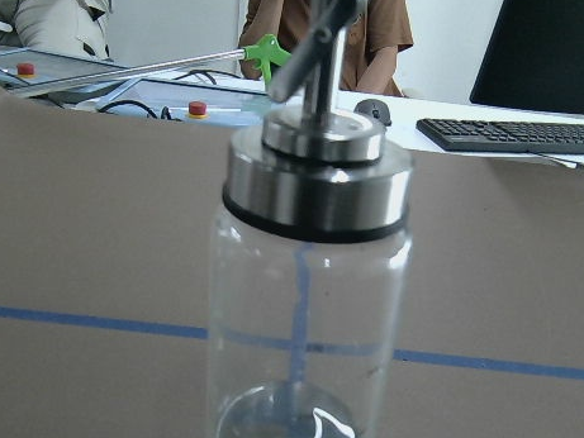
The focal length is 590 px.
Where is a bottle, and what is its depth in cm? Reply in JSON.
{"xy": [312, 237], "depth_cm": 14.6}
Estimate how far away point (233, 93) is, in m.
1.109
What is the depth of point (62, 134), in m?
0.614
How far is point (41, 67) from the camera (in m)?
1.105
